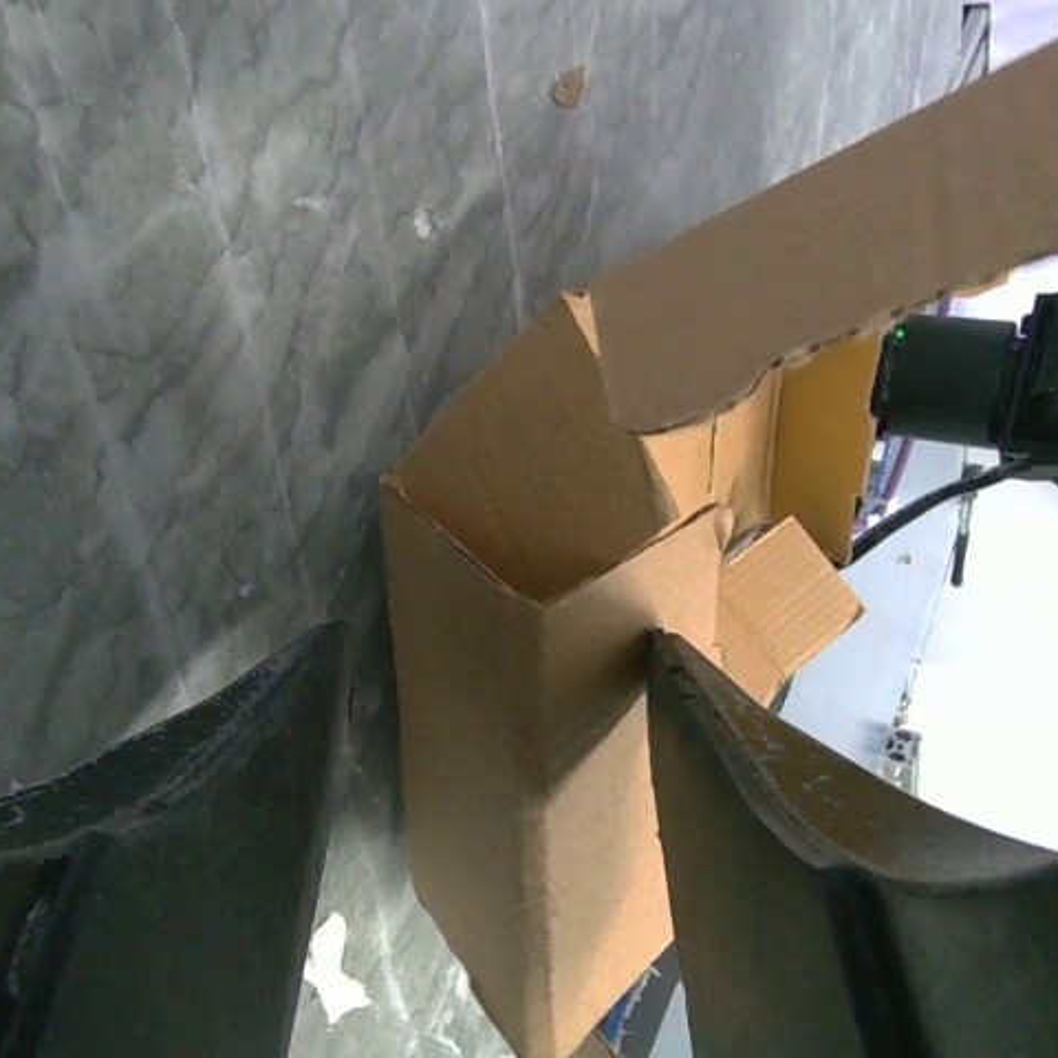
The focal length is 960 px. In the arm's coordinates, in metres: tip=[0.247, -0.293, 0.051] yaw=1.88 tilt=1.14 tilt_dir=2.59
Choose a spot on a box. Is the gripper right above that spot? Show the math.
Box: at (547, 571)
Where the gripper would land: (496, 646)
Offset right in the picture ≈ 0.001 m
Offset up in the picture ≈ 0.013 m
Picture right, in the arm's axes = (cos(yaw), sin(yaw)) = (cos(1.88), sin(1.88)) = (-0.304, 0.953)
Picture up, in the arm's axes = (-sin(yaw), cos(yaw)) = (-0.953, -0.304)
Move = offset right × picture right + offset up × picture up = 0.001 × (-0.304, 0.953) + 0.013 × (-0.953, -0.304) = (-0.013, -0.003) m
New position = tip + move = (0.247, -0.293) + (-0.013, -0.003) = (0.234, -0.296) m
Distance to move = √((-0.013)² + (-0.003)²) = 0.013 m
Lined up (within 0.02 m)? 0.013 < 0.02, so yes
